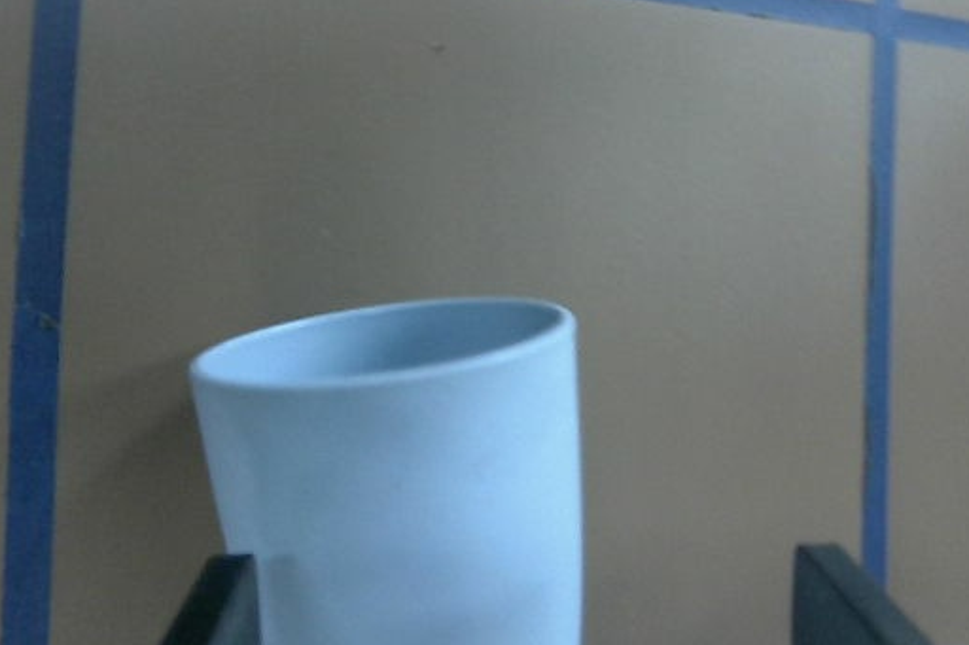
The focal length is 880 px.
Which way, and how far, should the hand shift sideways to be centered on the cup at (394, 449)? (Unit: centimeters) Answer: left 2.2
